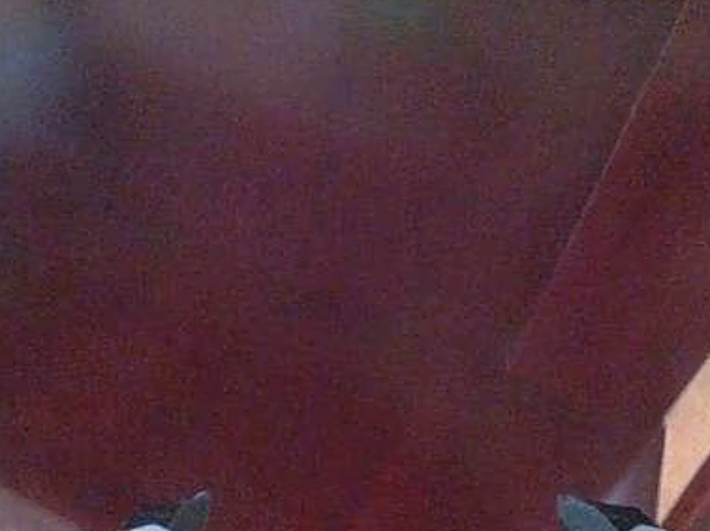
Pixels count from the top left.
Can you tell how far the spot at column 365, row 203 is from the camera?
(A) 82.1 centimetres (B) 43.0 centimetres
A
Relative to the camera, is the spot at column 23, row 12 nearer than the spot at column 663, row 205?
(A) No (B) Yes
A
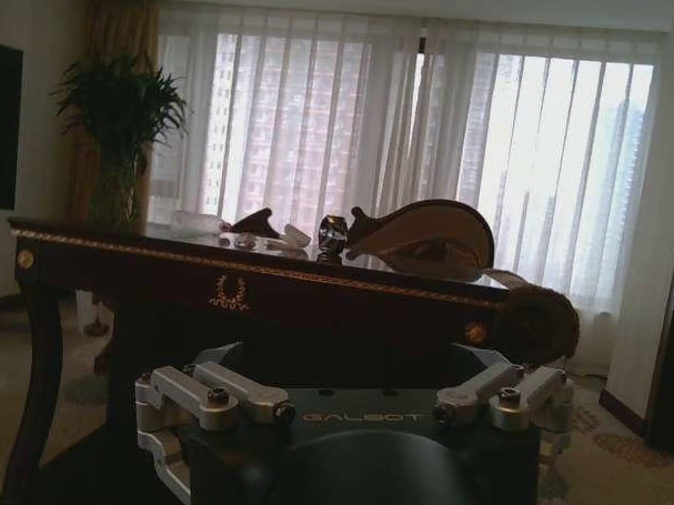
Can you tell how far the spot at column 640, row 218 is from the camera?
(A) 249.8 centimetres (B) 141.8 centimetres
A
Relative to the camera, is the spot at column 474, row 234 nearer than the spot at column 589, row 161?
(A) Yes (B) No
A
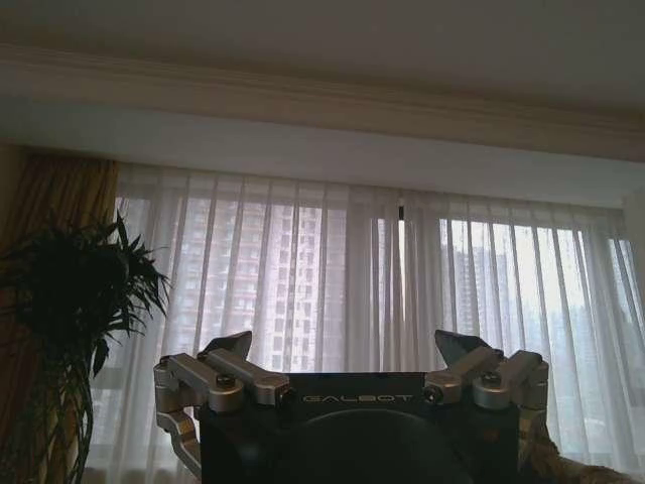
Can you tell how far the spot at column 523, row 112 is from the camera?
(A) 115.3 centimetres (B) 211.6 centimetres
B
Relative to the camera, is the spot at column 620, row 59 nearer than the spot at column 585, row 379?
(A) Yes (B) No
A
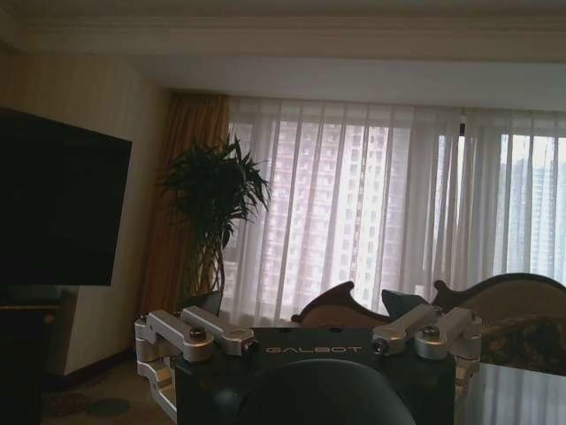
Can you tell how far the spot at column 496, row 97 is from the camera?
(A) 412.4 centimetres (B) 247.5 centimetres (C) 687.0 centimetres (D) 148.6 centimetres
B
